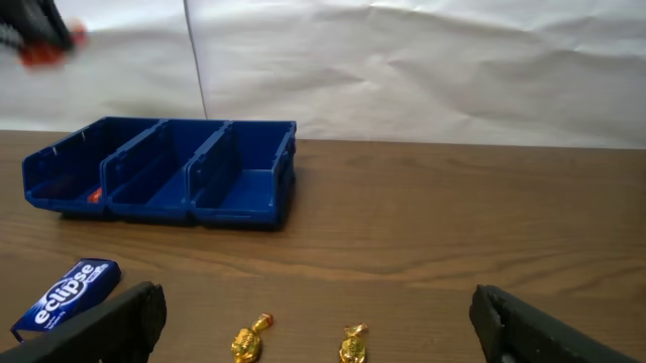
Operator: Going left to right through the image, is the gold-wrapped candy near (247, 344) the first of the gold candy near (353, 346) and the gold-wrapped candy near (247, 344) you would count?
(a) yes
(b) no
Robot: (a) yes
Operator: After a quarter turn to the right, which edge would the blue pack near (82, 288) be closer to, the top or bottom?
(a) bottom
(b) top
Robot: (b) top
Operator: If one arm comes in from the left edge of the photo and another from the right, which arm is farther from the blue pack, left or right?
(a) right
(b) left
Robot: (a) right
Operator: A bar sliding in from the left side of the image would reach which one last, the gold candy near (353, 346) or the gold-wrapped candy near (247, 344)?
(a) the gold-wrapped candy
(b) the gold candy
Robot: (b) the gold candy
